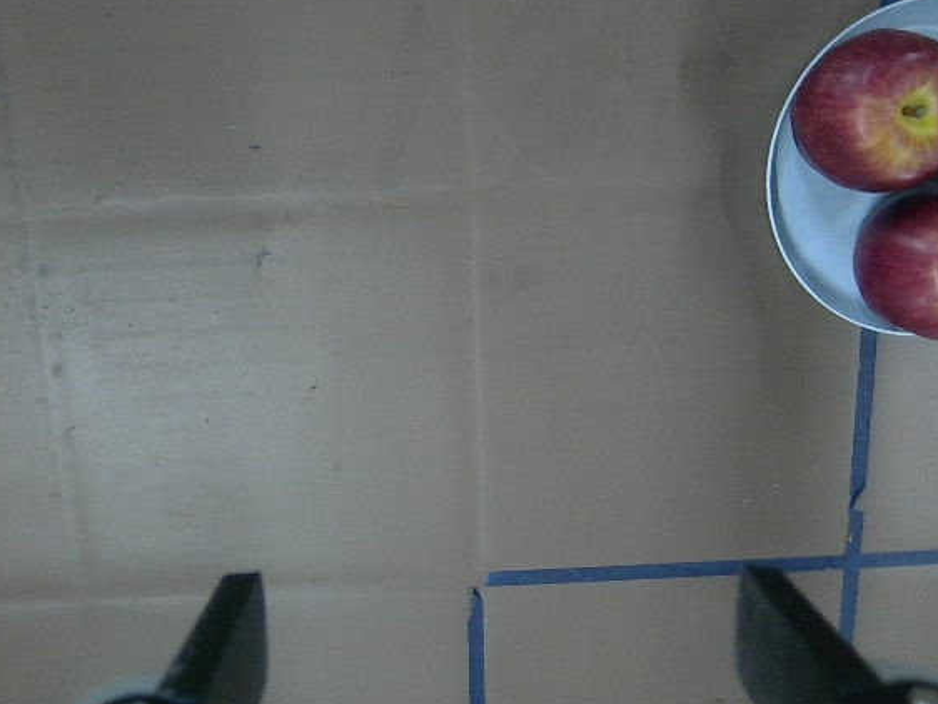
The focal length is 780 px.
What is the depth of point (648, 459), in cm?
46.8
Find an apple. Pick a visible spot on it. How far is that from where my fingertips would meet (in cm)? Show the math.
Where the fingertips would meet: at (496, 590), depth ≈ 16.0 cm
Apple: at (882, 104), depth ≈ 36.3 cm
Ahead = object depth − fingertip depth = 36.3 − 16.0 = 20.3 cm
Right of the fingertips ≈ 19.6 cm
Down from the fingertips ≈ -15.5 cm
Total distance = √(ahead² + right² + down²) = √(20.3² + 19.6² + (-15.5)²) = 32.2 cm
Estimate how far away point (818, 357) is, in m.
0.458
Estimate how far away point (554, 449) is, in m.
0.466
